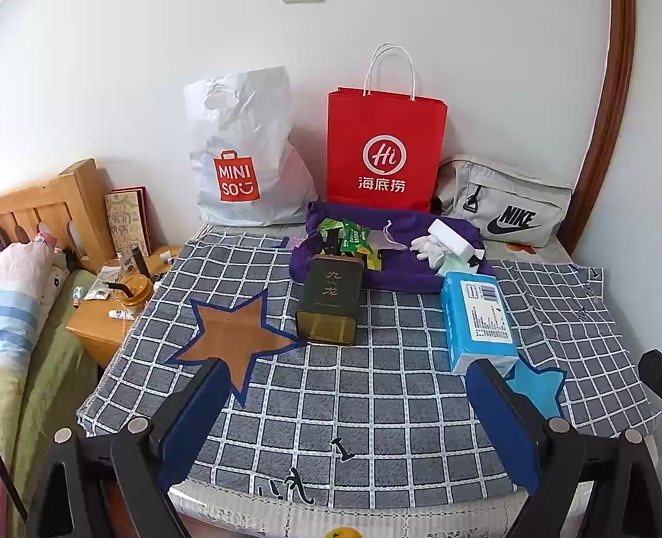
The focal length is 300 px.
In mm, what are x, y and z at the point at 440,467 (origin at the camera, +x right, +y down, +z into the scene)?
(121, 225, 274)

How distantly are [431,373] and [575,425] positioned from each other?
0.244 meters

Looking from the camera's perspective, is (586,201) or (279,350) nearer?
(279,350)

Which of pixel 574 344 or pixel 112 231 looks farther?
pixel 112 231

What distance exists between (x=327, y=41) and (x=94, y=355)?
39.85 inches

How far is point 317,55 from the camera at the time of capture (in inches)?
21.25

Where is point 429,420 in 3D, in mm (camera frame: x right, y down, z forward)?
(117, 182, 320)

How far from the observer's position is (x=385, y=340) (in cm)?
41.7

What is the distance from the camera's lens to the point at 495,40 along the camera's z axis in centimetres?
46.5

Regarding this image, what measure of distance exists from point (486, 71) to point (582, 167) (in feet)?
1.341

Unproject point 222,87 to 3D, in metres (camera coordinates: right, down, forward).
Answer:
(-0.184, -0.302, 0.417)

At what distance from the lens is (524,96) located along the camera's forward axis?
536 mm

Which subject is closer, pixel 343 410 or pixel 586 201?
pixel 343 410

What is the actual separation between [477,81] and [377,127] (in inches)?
11.53

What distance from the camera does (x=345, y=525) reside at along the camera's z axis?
0.749 feet

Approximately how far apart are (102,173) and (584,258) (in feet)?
4.896

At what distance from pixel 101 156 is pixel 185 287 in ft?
2.076

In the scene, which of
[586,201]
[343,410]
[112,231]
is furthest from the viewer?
[112,231]

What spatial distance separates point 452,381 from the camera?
1.192ft

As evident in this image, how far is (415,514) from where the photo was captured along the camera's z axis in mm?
234

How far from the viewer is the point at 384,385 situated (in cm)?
36.3

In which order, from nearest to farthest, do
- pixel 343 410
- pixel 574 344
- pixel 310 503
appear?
pixel 310 503
pixel 343 410
pixel 574 344

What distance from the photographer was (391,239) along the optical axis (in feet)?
1.927
